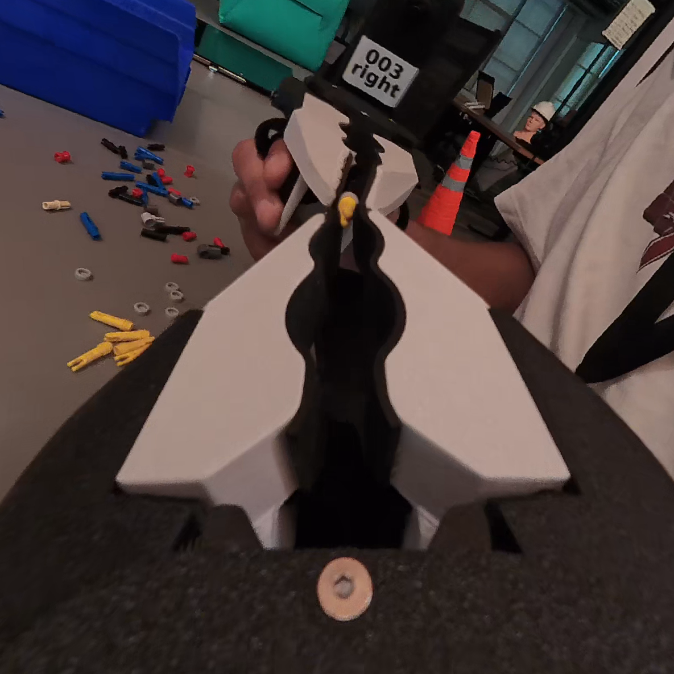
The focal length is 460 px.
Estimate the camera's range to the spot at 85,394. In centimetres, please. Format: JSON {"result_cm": 21.1}
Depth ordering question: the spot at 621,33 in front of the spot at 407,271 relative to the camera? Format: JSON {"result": false}
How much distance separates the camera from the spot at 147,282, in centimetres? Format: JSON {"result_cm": 27.9}
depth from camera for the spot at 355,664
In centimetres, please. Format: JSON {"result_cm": 5.0}
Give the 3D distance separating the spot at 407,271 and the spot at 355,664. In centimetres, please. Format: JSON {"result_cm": 7.5}
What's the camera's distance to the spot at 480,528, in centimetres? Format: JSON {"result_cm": 6.2}
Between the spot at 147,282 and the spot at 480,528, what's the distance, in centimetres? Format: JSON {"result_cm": 26.1}
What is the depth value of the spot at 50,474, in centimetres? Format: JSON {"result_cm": 7.0}
